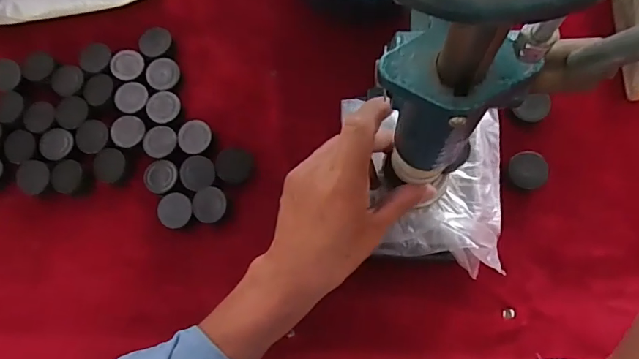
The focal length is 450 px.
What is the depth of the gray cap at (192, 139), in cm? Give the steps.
Edges: (194, 119), (194, 155)
True size ~ 3.3 cm
Size in the image = 155 - 119 = 36 px
Distance = focal length * true size / size in the image = 450 * 3.3 / 36 = 41.2 cm
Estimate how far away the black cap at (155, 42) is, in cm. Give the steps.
Edges: (138, 42), (172, 42)
True size ~ 3.3 cm
Size in the image = 172 - 138 = 34 px
Distance = focal length * true size / size in the image = 450 * 3.3 / 34 = 43.7 cm
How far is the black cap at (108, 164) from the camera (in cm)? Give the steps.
Edges: (110, 147), (110, 184)
True size ~ 3.5 cm
Size in the image = 184 - 147 = 37 px
Distance = focal length * true size / size in the image = 450 * 3.5 / 37 = 42.6 cm
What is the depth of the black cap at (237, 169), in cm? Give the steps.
Edges: (214, 166), (255, 166)
True size ~ 3.7 cm
Size in the image = 255 - 214 = 41 px
Distance = focal length * true size / size in the image = 450 * 3.7 / 41 = 40.6 cm
